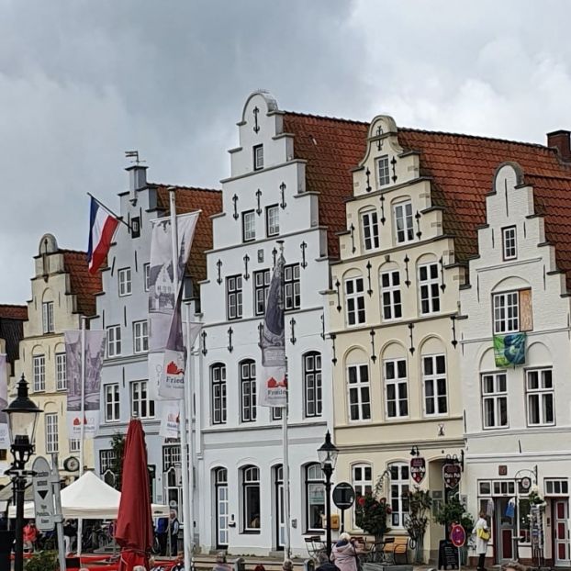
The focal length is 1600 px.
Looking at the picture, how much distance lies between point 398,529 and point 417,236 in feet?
29.1

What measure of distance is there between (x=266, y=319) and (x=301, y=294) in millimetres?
10600

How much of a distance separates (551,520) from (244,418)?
1468 cm

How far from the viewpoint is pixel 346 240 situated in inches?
2002

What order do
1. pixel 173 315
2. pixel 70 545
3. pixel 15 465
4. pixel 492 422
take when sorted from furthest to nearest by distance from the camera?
pixel 70 545 > pixel 492 422 > pixel 173 315 > pixel 15 465

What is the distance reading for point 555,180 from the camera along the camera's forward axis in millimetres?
46625

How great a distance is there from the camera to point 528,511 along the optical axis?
4381cm

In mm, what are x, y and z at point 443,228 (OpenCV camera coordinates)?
(4720, -1710, 47688)

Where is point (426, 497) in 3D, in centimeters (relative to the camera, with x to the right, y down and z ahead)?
(416, 625, 4725)

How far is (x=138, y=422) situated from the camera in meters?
31.3

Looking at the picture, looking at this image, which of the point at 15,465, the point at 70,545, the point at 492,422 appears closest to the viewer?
the point at 15,465

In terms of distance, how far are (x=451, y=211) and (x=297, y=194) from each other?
6.40m

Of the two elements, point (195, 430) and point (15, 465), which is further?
point (195, 430)

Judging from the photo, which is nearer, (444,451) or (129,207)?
(444,451)

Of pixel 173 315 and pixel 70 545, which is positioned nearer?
pixel 173 315

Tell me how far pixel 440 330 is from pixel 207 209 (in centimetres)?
1749

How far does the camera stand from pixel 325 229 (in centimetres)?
5209

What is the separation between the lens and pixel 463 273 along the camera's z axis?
4675 cm

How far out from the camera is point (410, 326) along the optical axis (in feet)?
159

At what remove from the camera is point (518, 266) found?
4459cm

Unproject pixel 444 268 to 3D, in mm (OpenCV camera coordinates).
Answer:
(4697, -501, 47188)

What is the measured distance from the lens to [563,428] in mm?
43188

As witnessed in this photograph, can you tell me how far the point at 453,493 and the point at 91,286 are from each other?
2509cm
